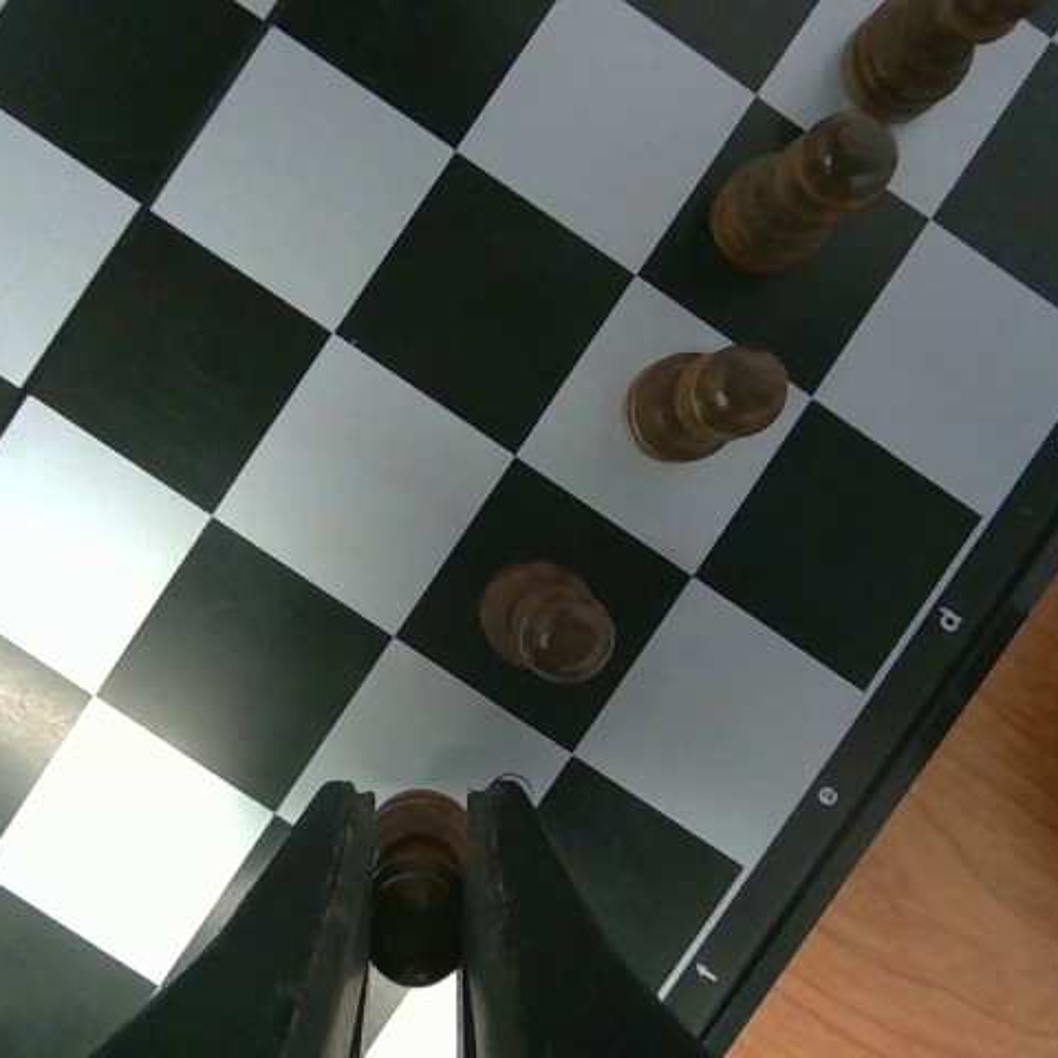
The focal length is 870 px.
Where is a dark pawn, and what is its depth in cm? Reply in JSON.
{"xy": [779, 208], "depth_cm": 10.9}
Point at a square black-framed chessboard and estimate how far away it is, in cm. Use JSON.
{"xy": [166, 347], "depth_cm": 12.3}
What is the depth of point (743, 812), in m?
0.128
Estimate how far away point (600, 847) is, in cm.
12.8
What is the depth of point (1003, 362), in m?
0.127
